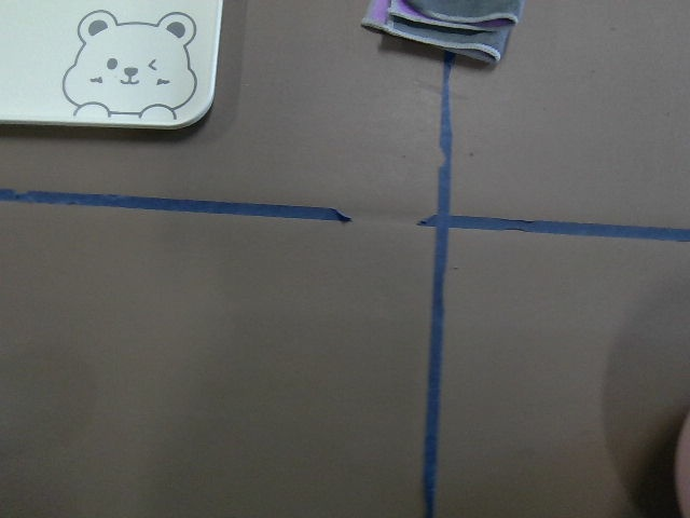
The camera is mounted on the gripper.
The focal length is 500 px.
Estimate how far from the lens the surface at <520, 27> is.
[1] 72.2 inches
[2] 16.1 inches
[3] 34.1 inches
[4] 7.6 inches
2
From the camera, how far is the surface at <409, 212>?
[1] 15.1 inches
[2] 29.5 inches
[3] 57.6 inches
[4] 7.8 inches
1
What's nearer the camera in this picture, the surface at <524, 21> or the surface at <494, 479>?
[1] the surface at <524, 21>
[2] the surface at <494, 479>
2
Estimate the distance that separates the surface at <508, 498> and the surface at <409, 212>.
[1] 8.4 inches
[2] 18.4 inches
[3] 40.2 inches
1
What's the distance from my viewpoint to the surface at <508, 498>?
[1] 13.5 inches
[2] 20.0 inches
1
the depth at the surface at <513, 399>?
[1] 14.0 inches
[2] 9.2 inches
1
